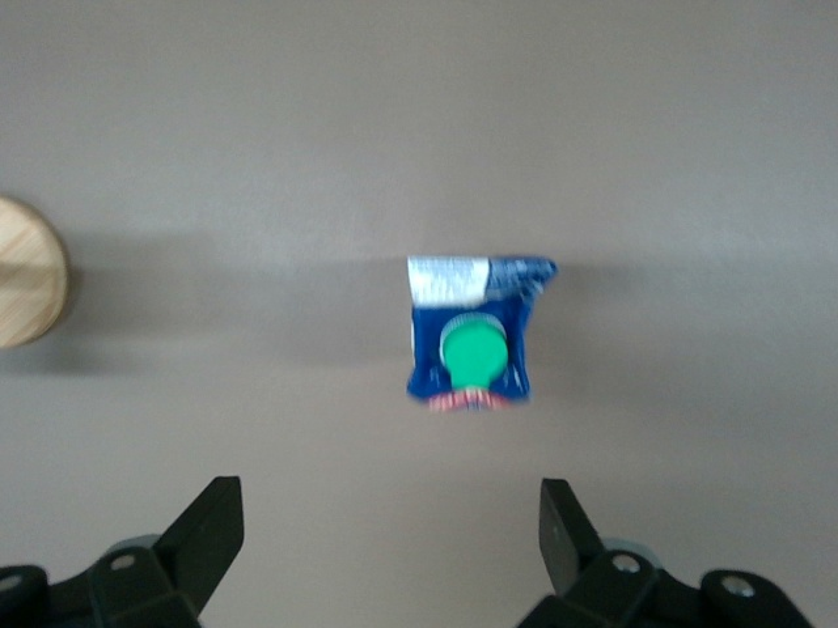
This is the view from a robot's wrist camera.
- fingertips to the round wooden disc, forward component along the approach axis only?
- To be level with the round wooden disc, the gripper must still advance 26.7 cm.
- To center the gripper on the round wooden disc, go left or right?
- With respect to the fingers, the round wooden disc is located on the left.
- From the camera's perspective on the wrist, up or down to point at the round wooden disc?
- In this camera frame, the fingers aim at the round wooden disc once they move up.
